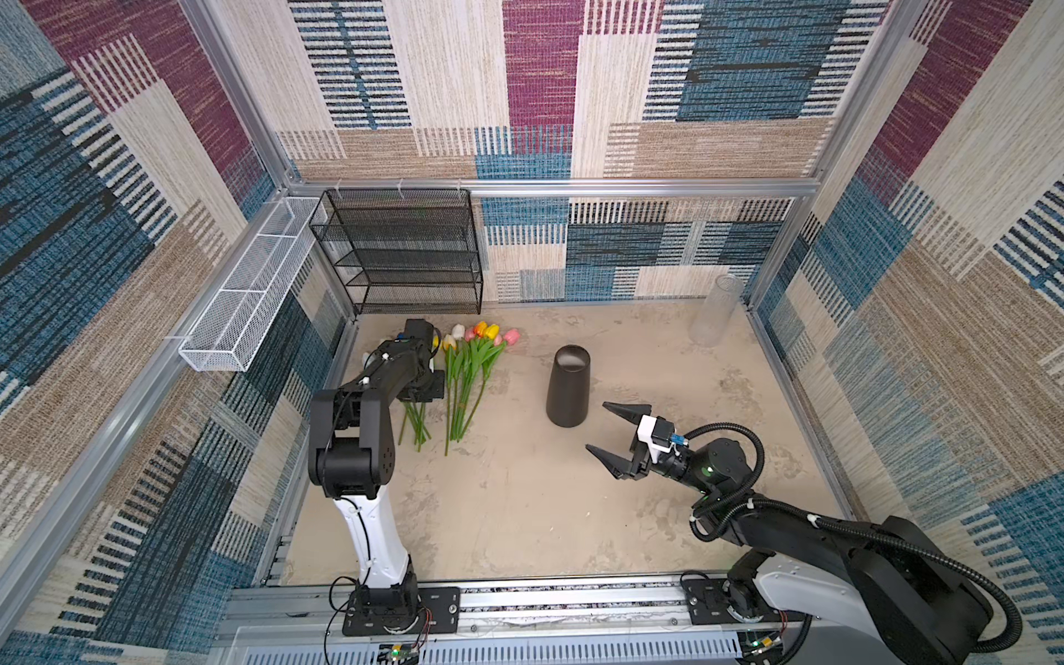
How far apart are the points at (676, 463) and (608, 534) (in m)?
0.255
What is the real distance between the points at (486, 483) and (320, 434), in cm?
52.8
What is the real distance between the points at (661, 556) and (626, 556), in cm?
6.8
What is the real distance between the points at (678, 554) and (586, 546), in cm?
17.7
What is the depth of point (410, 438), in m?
0.968
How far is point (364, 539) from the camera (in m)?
0.584
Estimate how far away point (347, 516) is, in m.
0.565
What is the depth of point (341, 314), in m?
1.231
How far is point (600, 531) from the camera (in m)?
0.839
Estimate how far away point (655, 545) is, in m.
0.822
